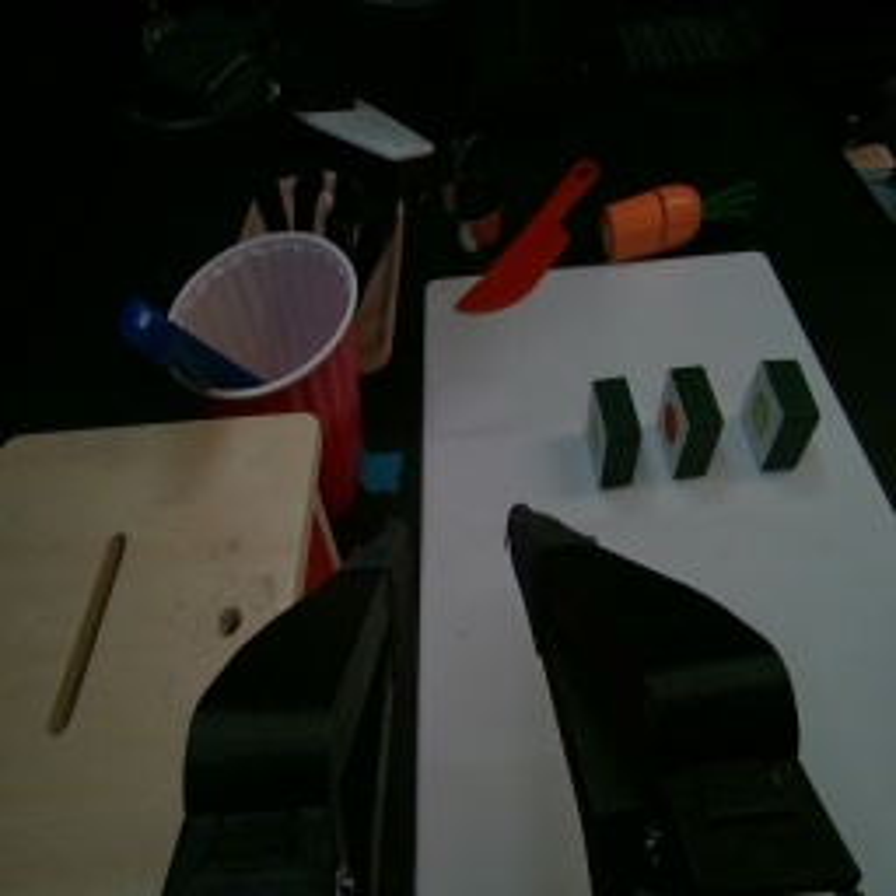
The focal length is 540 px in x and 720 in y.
Report the longest visible dimension of the blue knife. Reply in plain English.
Answer: I'd put the blue knife at 2.3 in.
In this picture, how far from the camera is the blue knife? Reply in plain English.
Answer: Looks like 7.7 in.
Can the hand, opened 1.4 in, get around the blue knife? Answer yes or no.
Answer: yes
